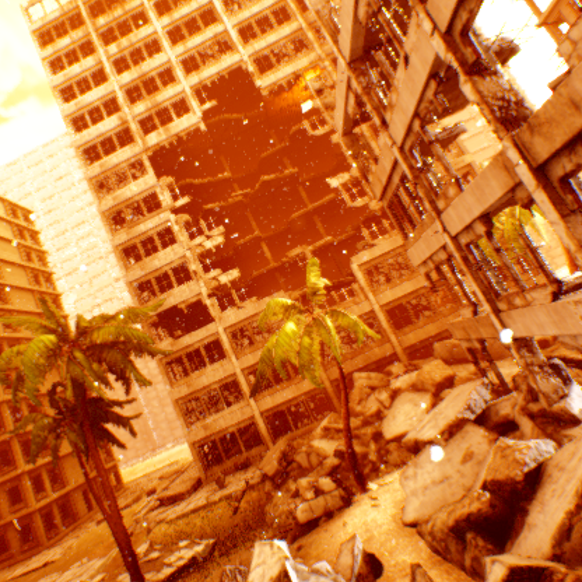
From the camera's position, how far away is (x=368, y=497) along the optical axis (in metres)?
15.7

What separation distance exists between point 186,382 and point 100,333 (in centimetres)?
1300

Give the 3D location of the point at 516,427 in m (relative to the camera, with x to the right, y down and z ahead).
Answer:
(6.17, 3.74, 13.68)

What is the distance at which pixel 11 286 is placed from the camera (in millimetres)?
43967

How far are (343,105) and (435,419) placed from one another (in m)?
11.3

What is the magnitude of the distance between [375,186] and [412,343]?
1490 centimetres

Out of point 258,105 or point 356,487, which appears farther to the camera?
point 258,105

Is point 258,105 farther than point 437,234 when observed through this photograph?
Yes

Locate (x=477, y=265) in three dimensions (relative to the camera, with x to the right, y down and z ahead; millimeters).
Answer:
(4980, -762, 12935)

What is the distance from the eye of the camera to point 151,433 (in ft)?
244

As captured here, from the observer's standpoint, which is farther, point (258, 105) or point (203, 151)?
point (258, 105)

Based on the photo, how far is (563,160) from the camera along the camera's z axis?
24.6 ft

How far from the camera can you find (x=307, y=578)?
10.0 meters

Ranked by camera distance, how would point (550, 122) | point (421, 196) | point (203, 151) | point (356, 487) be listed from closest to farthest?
point (550, 122)
point (421, 196)
point (356, 487)
point (203, 151)

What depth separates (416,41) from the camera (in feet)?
31.1

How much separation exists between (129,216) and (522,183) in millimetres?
28982

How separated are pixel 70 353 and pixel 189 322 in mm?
23121

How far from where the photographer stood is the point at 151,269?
104 ft

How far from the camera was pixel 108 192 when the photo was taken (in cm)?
3268

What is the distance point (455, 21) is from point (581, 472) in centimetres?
802

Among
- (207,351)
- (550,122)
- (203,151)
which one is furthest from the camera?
(207,351)

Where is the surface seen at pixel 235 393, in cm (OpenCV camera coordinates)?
(-629, 1104, 4906)

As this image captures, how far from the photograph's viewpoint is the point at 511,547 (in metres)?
9.20
